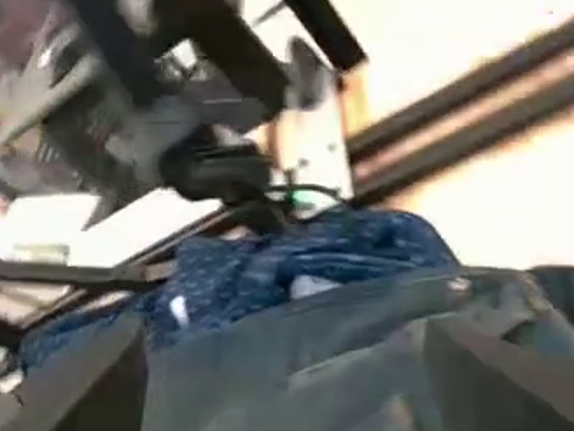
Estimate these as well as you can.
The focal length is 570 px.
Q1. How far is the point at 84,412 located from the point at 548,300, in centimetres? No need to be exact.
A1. 31cm

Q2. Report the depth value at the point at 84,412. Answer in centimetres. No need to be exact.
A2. The camera is 7cm from the point at 84,412.

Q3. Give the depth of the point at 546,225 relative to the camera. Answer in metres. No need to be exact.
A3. The camera is 0.40m from the point at 546,225.

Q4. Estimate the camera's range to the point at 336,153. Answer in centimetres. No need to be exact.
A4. Maybe 53cm.

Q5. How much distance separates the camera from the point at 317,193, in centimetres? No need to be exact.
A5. I'd say 51cm.

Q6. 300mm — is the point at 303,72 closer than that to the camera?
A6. No

